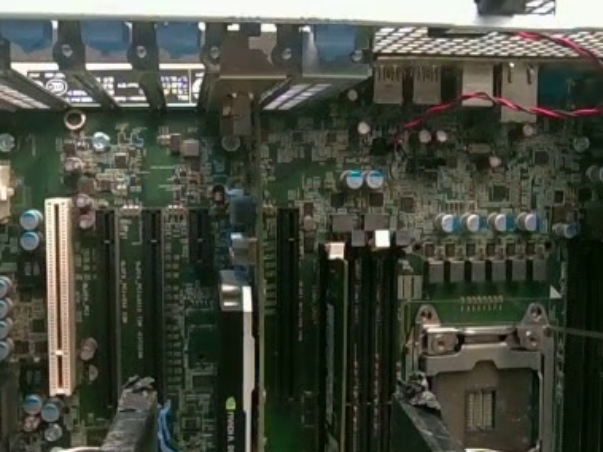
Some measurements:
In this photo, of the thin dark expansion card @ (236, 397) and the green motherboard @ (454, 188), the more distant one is the green motherboard.
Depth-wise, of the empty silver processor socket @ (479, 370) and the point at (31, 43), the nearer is the point at (31, 43).
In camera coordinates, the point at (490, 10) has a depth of 14.5 centimeters.
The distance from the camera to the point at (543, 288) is 31.8 centimeters.
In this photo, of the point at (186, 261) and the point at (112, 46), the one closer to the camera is the point at (112, 46).
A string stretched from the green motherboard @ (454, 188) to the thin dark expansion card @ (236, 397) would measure 14.8 centimeters.
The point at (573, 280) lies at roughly 32.0 centimeters from the camera.
